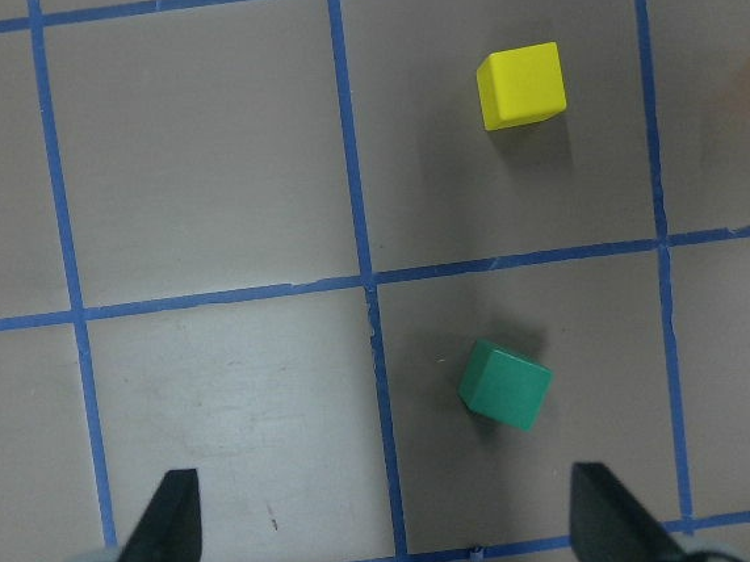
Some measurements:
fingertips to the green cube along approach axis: 0.286 m
